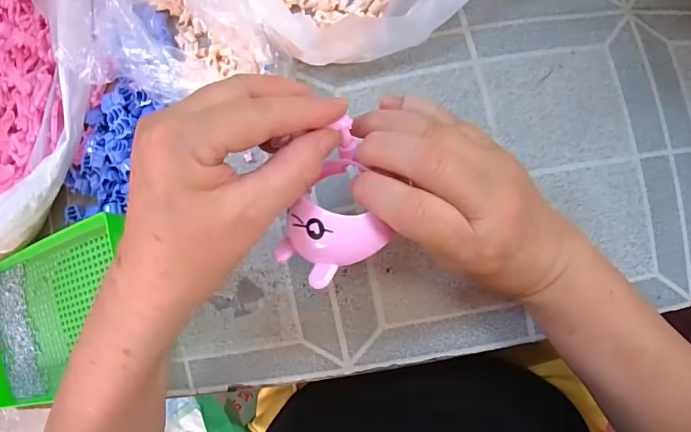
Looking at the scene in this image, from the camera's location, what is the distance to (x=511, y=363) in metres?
0.39

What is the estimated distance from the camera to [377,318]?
329 mm

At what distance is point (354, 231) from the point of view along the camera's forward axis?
21.3cm

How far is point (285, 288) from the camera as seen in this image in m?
0.34

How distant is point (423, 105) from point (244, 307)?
21.0cm

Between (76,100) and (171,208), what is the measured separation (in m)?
0.25

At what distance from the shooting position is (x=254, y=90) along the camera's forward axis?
213 mm

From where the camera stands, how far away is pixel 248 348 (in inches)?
13.77

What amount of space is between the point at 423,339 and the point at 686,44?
330mm

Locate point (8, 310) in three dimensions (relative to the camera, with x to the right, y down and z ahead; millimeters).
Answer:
(-366, 86, 394)

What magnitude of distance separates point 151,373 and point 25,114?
0.34 metres

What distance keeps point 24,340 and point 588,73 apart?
22.76 inches

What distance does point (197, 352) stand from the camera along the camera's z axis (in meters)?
0.36

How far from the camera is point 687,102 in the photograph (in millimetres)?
288

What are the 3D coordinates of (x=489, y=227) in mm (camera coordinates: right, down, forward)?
(66, 4, 207)

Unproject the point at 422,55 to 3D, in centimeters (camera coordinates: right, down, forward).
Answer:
(5.6, -12.3, 33.4)

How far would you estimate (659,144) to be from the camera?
0.29 metres

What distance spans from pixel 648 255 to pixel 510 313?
117 mm
